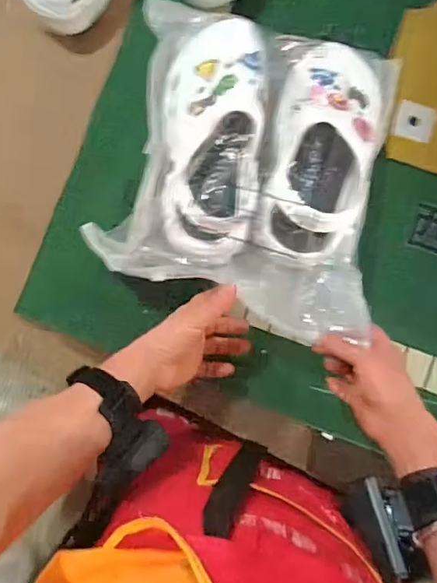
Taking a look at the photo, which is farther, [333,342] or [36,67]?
[36,67]

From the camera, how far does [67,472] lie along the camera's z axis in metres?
0.354

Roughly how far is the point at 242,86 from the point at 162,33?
5.51 inches

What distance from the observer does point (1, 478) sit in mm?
310

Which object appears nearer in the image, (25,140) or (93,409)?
(93,409)

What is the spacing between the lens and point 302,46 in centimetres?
56.5

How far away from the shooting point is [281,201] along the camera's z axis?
1.621ft

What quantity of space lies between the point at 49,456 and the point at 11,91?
54.5 cm

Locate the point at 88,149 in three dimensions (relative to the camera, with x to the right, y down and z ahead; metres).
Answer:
(-0.161, -0.175, 0.601)

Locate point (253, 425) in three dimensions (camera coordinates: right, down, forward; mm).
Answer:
(37, 155, 614)

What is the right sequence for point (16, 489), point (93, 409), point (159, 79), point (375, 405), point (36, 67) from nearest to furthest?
1. point (16, 489)
2. point (93, 409)
3. point (375, 405)
4. point (159, 79)
5. point (36, 67)

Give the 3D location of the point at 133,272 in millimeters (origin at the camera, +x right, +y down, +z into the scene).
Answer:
(-88, -20, 506)

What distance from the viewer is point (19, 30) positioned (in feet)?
2.102

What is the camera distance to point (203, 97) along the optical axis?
1.698 feet

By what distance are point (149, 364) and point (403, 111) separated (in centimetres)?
44.8

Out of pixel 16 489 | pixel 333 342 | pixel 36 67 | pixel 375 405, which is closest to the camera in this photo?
pixel 16 489

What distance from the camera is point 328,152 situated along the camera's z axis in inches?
19.59

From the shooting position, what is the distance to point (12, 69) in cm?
66.1

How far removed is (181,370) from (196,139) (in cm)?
22.8

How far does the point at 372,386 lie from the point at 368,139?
0.831ft

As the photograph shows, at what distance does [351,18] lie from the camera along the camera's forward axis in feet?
2.080

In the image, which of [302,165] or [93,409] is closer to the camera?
[93,409]

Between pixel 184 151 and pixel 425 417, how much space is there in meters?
0.321
